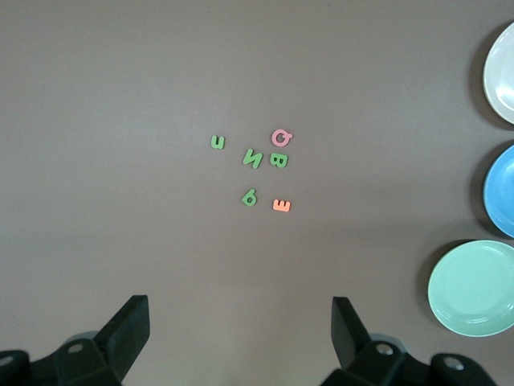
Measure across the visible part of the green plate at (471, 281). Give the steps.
True size: about 18.9 cm
Edges: (471, 242), (471, 335)
Size in the image = 335 - 242 = 93 px
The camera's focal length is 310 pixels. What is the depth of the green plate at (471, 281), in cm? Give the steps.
Depth = focal length * true size / size in the image = 310 * 18.9 / 93 = 63.0 cm
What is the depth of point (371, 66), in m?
0.578
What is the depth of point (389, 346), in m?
0.104
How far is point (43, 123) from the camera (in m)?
0.625
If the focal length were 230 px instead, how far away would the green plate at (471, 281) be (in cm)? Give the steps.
Depth = focal length * true size / size in the image = 230 * 18.9 / 93 = 46.7 cm
